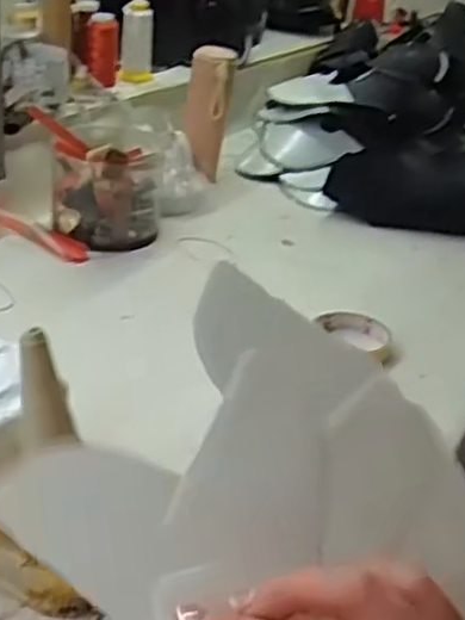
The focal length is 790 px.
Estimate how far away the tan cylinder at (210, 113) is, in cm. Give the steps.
Edge pixels: (222, 47), (199, 171)
True size ≈ 18.4 cm
Size in the image = √((222 − 199)² + (171 − 47)²) = 126 px
Distance from the camera = focal length × true size ÷ size in the image = 790 × 18.4 ÷ 126 = 115.4 cm
